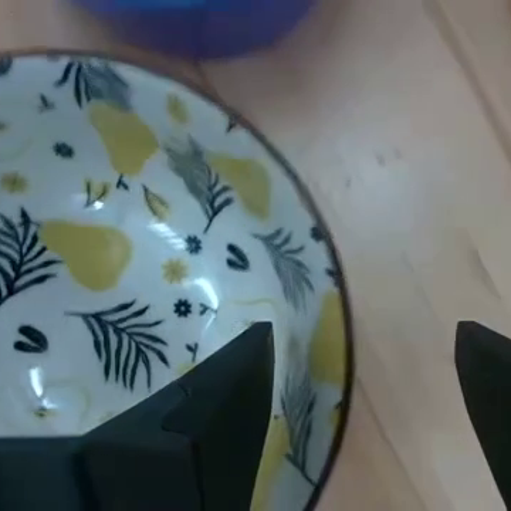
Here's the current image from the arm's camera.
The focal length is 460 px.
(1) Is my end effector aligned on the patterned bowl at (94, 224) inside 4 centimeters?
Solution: no
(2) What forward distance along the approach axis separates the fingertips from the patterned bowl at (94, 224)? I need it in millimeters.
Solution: 26
